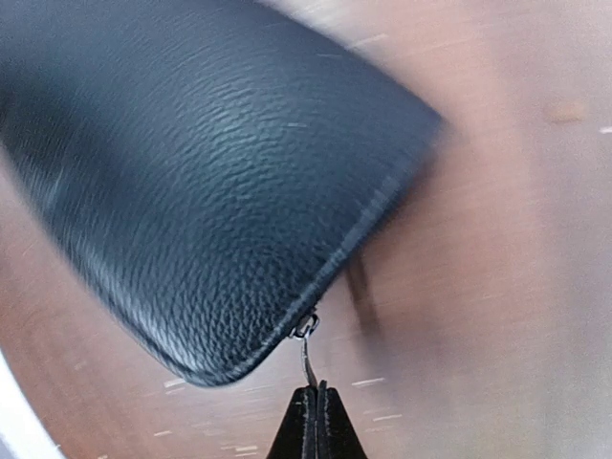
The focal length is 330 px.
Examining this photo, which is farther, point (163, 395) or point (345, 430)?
point (163, 395)

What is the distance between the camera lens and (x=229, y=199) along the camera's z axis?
8.0 centimetres

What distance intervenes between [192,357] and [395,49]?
0.393ft

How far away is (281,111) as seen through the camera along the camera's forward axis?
0.081 metres

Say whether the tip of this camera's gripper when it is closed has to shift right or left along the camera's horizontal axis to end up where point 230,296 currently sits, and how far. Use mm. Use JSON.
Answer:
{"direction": "left", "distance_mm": 22}

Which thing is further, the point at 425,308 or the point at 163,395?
the point at 163,395

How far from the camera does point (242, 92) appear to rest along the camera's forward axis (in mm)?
83

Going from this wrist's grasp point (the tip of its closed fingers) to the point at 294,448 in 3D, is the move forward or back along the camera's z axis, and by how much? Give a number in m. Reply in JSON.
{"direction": "back", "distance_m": 0.031}

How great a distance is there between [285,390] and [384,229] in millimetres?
80

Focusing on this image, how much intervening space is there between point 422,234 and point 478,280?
0.030 meters

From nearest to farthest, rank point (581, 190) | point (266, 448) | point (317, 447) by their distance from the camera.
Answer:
point (317, 447) < point (581, 190) < point (266, 448)

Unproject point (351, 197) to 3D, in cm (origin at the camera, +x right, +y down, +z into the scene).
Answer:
(1.0, -0.7, 8.0)

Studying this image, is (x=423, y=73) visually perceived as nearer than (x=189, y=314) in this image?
No

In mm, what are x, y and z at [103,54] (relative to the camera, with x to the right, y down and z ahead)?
(-72, -60, 86)

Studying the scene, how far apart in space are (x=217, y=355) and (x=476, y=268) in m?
0.094

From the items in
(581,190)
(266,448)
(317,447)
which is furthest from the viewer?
(266,448)

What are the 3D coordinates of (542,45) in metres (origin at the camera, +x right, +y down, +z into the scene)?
(0.094, -0.074, 0.093)

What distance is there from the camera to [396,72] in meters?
0.104

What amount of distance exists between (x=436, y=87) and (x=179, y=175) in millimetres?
91

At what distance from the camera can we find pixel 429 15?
0.099m

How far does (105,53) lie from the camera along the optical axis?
0.281 feet

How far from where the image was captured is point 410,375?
4.71 inches

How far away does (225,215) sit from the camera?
3.16 inches

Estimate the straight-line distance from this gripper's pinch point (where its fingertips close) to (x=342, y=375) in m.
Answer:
0.033

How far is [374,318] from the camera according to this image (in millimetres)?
118

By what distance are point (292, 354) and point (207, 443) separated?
0.261 ft

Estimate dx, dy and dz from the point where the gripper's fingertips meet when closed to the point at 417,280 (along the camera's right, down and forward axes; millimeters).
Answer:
(37, -35, 22)
